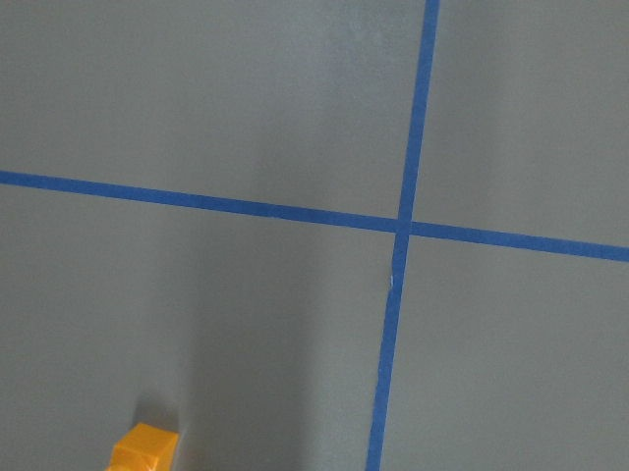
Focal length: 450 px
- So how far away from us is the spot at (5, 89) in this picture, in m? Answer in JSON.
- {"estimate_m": 0.347}
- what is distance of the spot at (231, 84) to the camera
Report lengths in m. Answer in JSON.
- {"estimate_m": 0.339}
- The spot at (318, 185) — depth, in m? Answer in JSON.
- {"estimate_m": 0.334}
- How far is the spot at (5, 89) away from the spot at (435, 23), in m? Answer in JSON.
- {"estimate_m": 0.329}
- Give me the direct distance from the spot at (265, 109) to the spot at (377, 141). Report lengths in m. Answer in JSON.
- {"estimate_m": 0.086}
